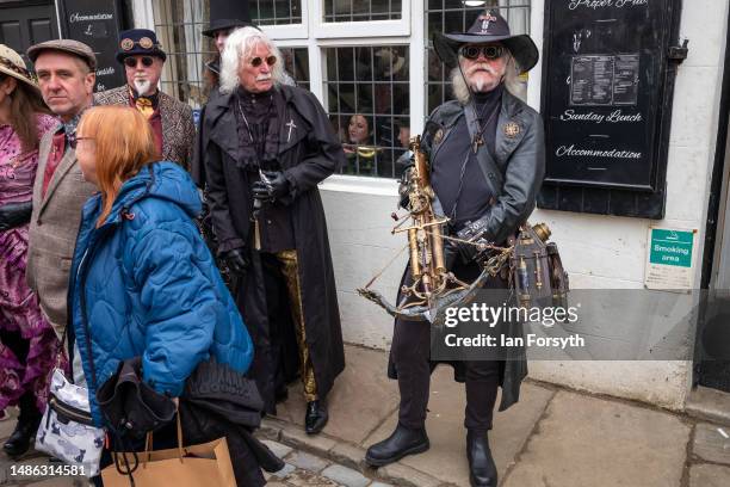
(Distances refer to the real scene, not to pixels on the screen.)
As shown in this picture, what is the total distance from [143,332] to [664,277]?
2.61m

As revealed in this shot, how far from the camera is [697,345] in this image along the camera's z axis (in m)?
3.52

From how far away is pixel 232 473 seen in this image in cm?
215

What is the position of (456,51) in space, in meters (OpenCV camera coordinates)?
(0.42, -0.88, 3.02)

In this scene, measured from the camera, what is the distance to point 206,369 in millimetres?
2141

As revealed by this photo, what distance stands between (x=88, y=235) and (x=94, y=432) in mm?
900

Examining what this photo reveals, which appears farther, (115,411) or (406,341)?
(406,341)

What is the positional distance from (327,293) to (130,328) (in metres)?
1.62

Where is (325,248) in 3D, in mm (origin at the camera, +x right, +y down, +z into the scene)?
(-222, 30, 3623)

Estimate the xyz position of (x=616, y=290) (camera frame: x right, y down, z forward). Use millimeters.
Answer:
(1361, 255, 3543)

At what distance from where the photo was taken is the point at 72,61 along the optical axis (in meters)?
3.02

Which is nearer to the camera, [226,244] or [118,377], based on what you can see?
[118,377]

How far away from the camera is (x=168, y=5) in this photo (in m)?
5.02

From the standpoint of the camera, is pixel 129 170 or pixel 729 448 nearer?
pixel 129 170

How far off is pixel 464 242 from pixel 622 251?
1.27 metres

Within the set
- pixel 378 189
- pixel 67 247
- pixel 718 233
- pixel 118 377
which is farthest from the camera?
pixel 378 189

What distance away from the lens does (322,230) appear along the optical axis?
3605mm

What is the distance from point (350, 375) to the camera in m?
4.11

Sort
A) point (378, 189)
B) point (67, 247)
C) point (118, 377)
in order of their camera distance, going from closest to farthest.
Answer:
point (118, 377)
point (67, 247)
point (378, 189)

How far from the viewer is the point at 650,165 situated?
322cm

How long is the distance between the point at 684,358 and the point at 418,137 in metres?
1.86

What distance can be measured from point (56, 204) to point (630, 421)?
304cm

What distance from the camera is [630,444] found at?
3275 millimetres
